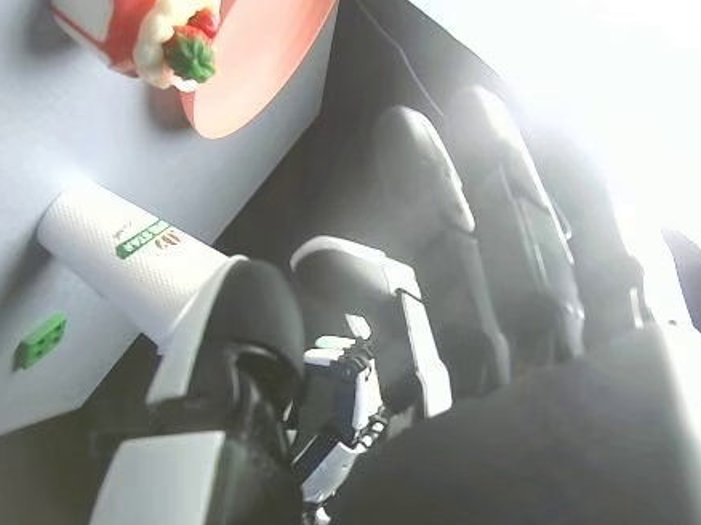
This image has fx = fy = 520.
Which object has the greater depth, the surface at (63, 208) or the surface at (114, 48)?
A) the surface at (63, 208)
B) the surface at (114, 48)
A

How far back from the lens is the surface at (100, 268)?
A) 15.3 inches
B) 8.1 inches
A

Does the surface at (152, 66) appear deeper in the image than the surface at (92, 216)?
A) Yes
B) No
B

